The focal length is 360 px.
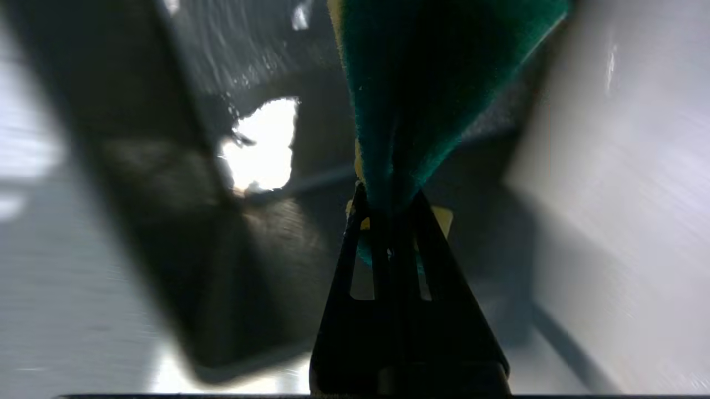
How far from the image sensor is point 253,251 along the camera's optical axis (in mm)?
294

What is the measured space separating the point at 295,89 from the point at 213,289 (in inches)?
8.37

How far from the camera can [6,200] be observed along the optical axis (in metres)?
0.13

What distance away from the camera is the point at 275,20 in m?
0.34

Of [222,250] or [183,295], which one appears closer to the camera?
[183,295]

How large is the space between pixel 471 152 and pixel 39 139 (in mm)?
358

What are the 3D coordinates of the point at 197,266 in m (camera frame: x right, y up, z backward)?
(-0.104, -0.040, -0.233)

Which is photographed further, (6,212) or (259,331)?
(259,331)

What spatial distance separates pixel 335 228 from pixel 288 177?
102mm

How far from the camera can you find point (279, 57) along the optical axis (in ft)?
1.14

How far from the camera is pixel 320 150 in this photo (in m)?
0.38

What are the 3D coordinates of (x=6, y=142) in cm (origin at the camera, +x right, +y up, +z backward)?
(-12.4, 2.2, -12.6)

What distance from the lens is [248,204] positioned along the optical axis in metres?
0.37

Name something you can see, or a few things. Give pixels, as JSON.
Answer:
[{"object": "green-and-yellow sponge", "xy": [422, 83]}]

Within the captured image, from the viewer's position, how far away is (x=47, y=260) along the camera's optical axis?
141mm

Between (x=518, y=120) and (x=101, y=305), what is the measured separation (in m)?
0.42

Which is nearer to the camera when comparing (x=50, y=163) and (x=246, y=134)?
(x=50, y=163)

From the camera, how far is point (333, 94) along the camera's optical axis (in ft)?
1.22
